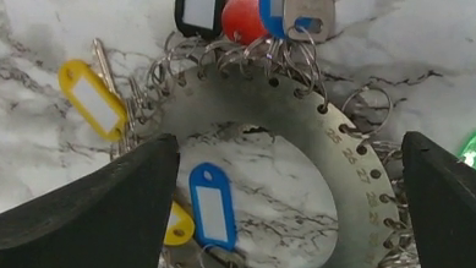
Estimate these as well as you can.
Measuring horizontal pixel position from the image's left edge, is the red tag located at (242, 26) farther from that edge than the yellow tag located at (100, 108)? Yes.
In which direction, right or left, would the yellow tag located at (100, 108) travel across the frame if it were brought toward the middle? Right.
